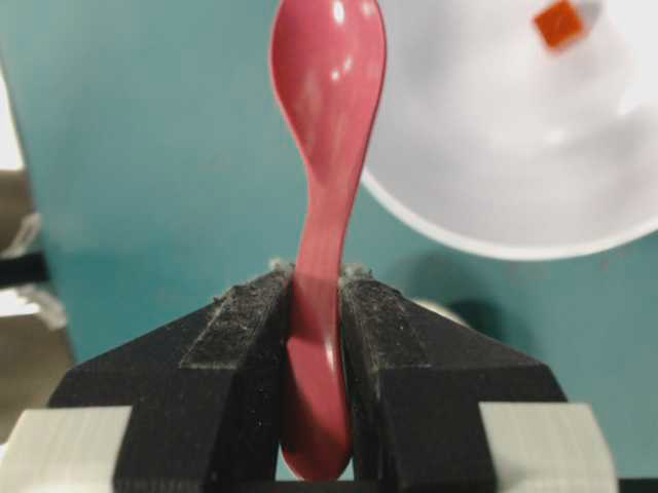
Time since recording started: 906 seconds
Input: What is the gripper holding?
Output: The gripper is holding a pinkish-red spoon.
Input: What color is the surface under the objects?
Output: Teal or blue-green
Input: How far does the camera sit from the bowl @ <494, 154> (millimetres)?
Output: 262
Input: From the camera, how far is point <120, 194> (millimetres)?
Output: 399
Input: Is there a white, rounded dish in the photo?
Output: Yes, there is a white dish at the upper right.
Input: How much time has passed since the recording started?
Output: 906 seconds
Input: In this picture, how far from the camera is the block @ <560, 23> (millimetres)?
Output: 247
